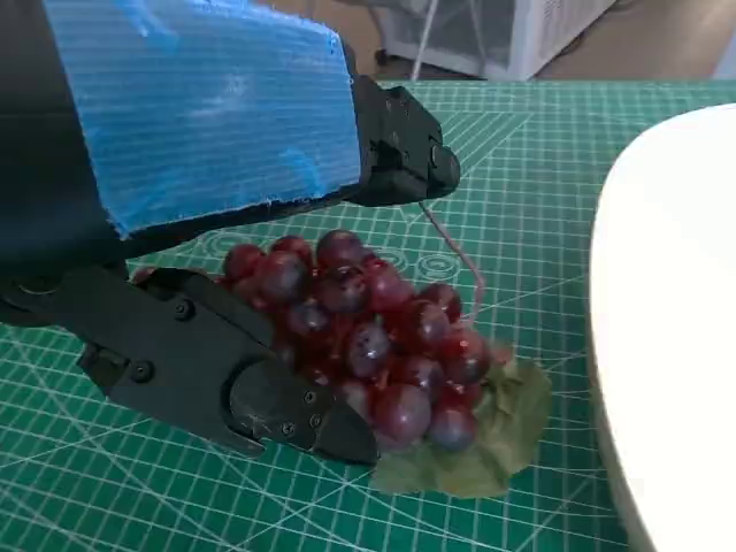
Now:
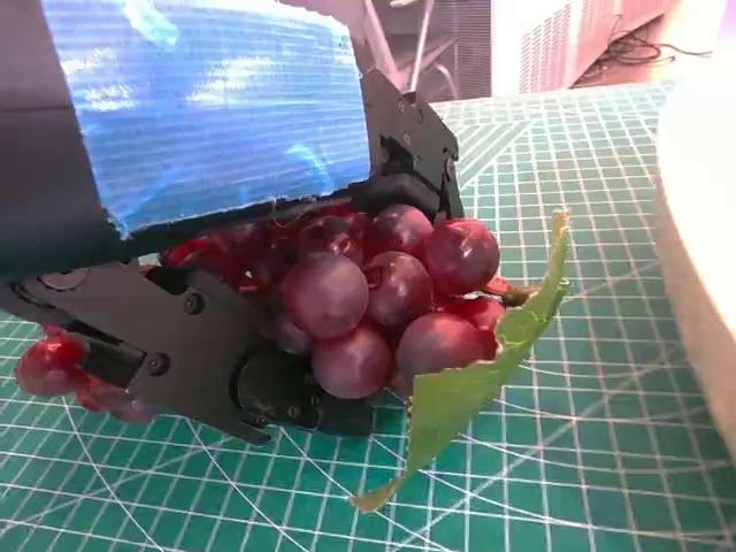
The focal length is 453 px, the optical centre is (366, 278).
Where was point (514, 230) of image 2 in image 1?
[497, 227]
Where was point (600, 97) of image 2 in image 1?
[594, 94]
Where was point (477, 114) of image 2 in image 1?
[483, 99]
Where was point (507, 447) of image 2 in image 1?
hidden
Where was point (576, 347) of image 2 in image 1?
[528, 334]
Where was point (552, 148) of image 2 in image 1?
[542, 147]
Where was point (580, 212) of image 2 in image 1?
[553, 215]
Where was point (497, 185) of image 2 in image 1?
[490, 180]
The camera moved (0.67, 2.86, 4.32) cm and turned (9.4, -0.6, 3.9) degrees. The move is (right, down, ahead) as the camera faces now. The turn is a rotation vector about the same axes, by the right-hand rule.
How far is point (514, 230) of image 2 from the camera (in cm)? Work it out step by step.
Same point in image 1: (497, 227)
Lens distortion: small
Corrected for the turn = (497, 227) rotated by (-9.4, 0.6, -3.9) degrees = (500, 293)
Shift in y = 293 - 230 = 63 px
Pixels from centre = 293 - 278 = 15 px
Depth = (focal length * move down - pixels from centre * move ahead) / shift = (453 * 2.86 - 15 * 4.32) / 63 = (1295.58 - 64.8) / 63 = 1230.78 / 63 = 19.5 cm
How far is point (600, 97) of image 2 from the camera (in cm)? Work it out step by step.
Same point in image 1: (594, 94)
Lens distortion: small
Corrected for the turn = (594, 94) rotated by (-9.4, 0.6, -3.9) degrees = (578, 161)
Shift in y = 161 - 97 = 64 px
Pixels from centre = 161 - 278 = -117 px
Depth = (focal length * move down - pixels from centre * move ahead) / shift = (453 * 2.86 - (-117) * 4.32) / 64 = (1295.58 - (-505.44)) / 64 = 1801.02 / 64 = 28.1 cm
